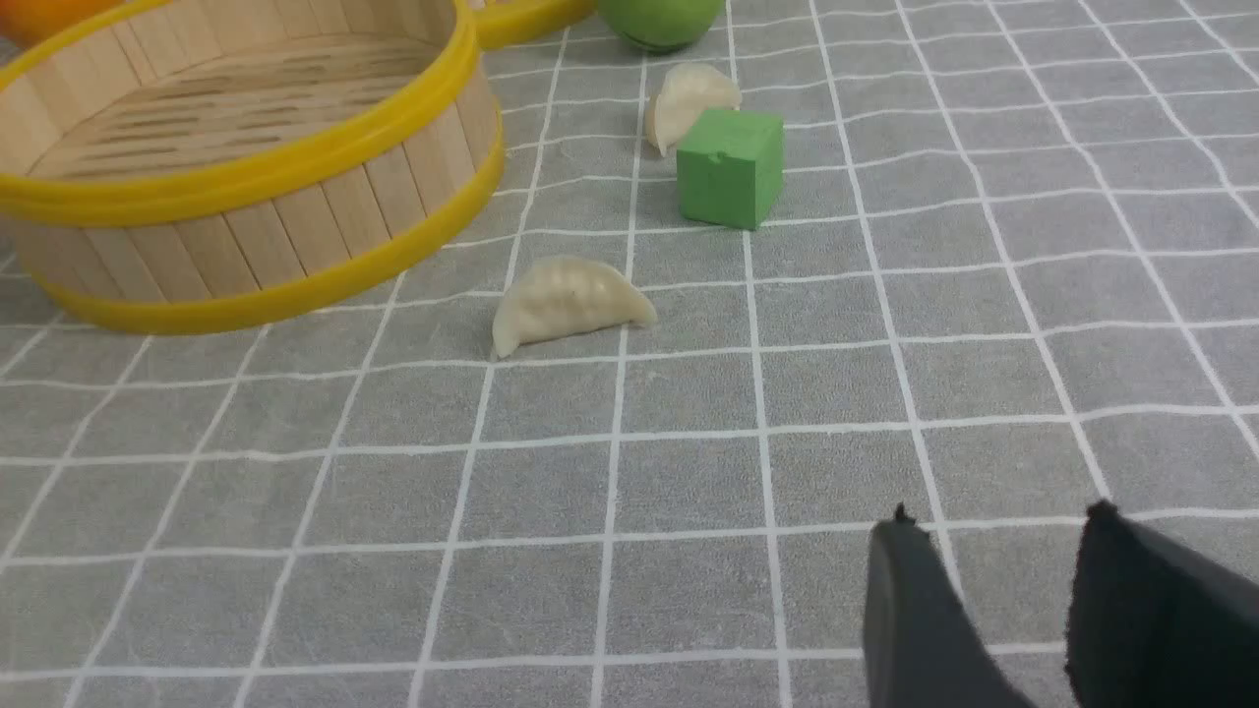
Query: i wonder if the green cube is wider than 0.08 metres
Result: no
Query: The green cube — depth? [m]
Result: 0.356
